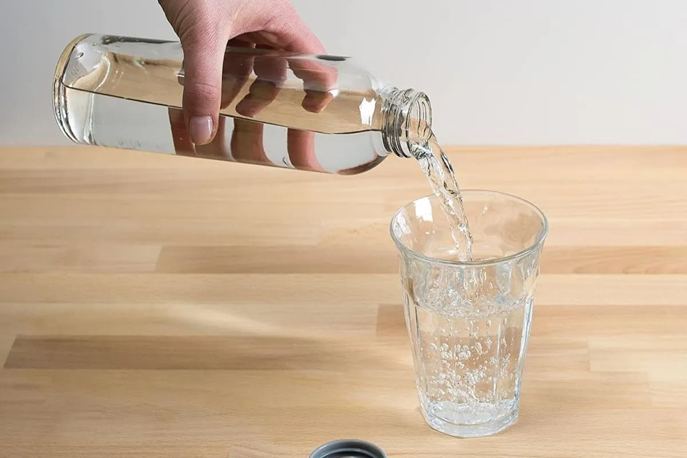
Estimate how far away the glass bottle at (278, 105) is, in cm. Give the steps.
Opposite edges: (54, 81), (431, 126)
Real size: about 23.3 cm
Apparent size = sqrt((431 - 54)^2 + (126 - 81)^2) = 380 px
Focal length: about 1810 px
Depth = focal length * real size / apparent size = 1810 * 23.3 / 380 = 111.0 cm
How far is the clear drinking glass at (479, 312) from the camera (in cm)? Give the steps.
Opposite edges: (465, 189), (465, 437)
Real size: about 14.5 cm
Apparent size = 437 - 189 = 248 px
Depth = focal length * real size / apparent size = 1810 * 14.5 / 248 = 105.8 cm
